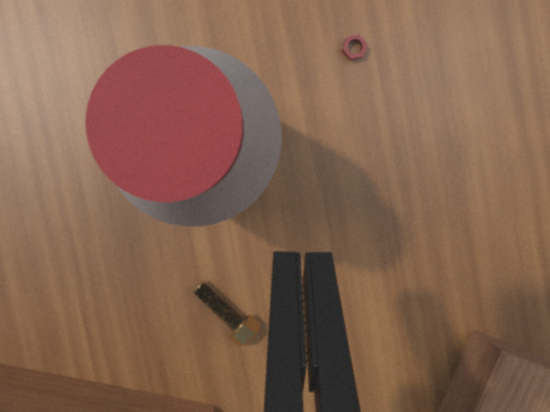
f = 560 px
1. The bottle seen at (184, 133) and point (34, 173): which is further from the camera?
Point (34, 173)
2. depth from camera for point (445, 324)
Around 10.2 in
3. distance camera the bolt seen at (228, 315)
Around 9.7 in
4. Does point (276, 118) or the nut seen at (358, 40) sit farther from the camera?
The nut seen at (358, 40)
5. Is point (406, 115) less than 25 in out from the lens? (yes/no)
Yes
